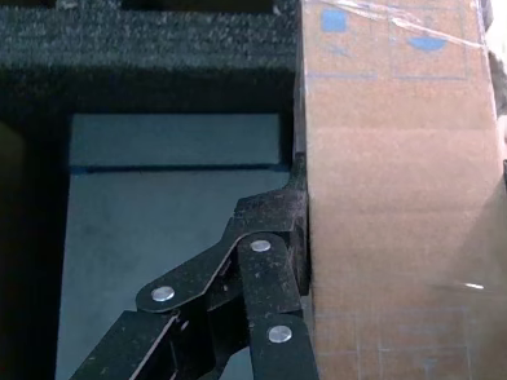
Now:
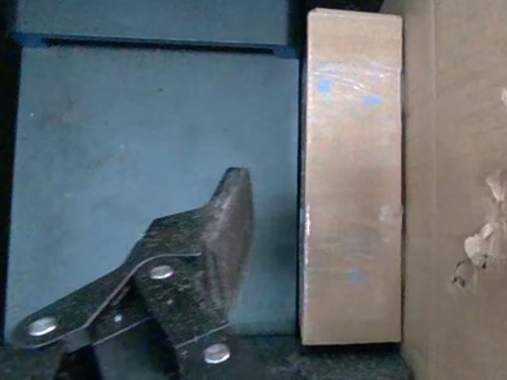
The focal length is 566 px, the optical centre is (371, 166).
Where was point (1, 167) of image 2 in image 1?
[45, 271]
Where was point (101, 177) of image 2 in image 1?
[133, 277]
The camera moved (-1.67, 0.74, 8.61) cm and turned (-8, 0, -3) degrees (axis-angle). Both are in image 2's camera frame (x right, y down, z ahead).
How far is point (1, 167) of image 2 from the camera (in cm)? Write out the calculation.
In image 1: (45, 271)
Lens distortion: small
Corrected for the turn = (45, 271) rotated by (8, 0, 3) degrees = (47, 174)
Shift in x = 47 − 1 = 46 px
Pixels from centre = 47 − 371 = -324 px
Depth = (focal length × move right − pixels from centre × move ahead) / shift = (566 × (-1.67) − (-324) × 8.61) / 46 = (-945.22 − (-2789.64)) / 46 = 1844.42 / 46 = 40.1 cm
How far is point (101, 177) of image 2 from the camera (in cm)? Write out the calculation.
In image 1: (133, 277)
Lens distortion: small
Corrected for the turn = (133, 277) rotated by (8, 0, 3) degrees = (133, 184)
Shift in x = 133 − 101 = 32 px
Pixels from centre = 133 − 371 = -238 px
Depth = (focal length × move right − pixels from centre × move ahead) / shift = (566 × (-1.67) − (-238) × 8.61) / 32 = (-945.22 − (-2049.18)) / 32 = 1103.96 / 32 = 34.5 cm
